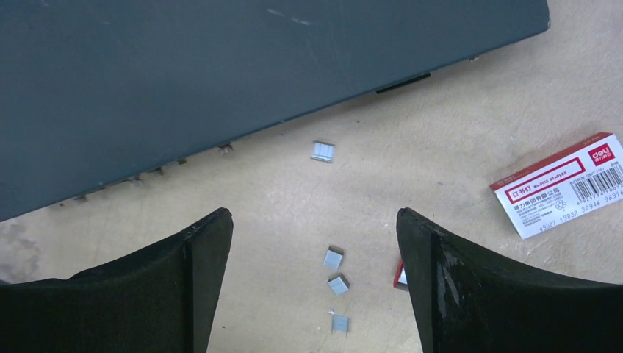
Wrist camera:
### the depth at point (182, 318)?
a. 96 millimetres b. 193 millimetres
a. 96 millimetres

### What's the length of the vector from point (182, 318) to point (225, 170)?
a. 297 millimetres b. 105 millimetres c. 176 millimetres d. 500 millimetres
c. 176 millimetres

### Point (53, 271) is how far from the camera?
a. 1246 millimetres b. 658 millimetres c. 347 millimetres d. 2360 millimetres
c. 347 millimetres

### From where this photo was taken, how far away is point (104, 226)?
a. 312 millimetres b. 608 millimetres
a. 312 millimetres

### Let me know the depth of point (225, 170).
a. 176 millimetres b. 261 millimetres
b. 261 millimetres

